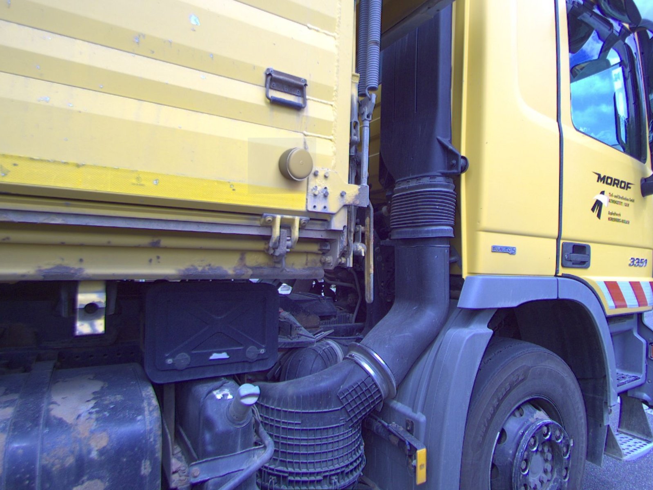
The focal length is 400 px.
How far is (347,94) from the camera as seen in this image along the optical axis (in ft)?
4.12

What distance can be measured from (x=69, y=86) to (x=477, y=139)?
1.35 metres

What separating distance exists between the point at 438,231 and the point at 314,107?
0.75 meters

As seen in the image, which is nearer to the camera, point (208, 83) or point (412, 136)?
point (208, 83)

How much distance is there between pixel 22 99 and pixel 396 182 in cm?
140

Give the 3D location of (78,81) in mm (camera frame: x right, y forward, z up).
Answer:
(-716, 1158, 454)

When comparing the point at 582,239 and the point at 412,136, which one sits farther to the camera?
the point at 582,239

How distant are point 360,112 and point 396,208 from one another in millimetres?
536

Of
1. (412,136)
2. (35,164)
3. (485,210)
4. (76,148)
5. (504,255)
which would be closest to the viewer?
(35,164)

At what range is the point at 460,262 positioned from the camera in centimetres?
161

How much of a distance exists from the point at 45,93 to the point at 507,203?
1598 millimetres

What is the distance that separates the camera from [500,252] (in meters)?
1.64

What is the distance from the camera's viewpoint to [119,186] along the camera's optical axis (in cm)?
123

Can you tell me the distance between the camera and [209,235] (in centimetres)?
115

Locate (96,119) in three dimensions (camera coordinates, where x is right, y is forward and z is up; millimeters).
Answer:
(-678, 1185, 357)

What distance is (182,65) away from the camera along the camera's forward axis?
3.51ft

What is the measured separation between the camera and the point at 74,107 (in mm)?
1145

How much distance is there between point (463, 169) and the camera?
1.70m

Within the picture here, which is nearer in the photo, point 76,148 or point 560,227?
point 76,148

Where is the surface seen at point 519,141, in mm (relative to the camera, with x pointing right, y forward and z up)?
(754, 1576, 387)

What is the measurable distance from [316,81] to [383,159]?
98cm

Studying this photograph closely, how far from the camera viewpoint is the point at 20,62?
3.45 ft

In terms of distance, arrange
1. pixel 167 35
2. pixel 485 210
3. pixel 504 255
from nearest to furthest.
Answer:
pixel 167 35, pixel 485 210, pixel 504 255
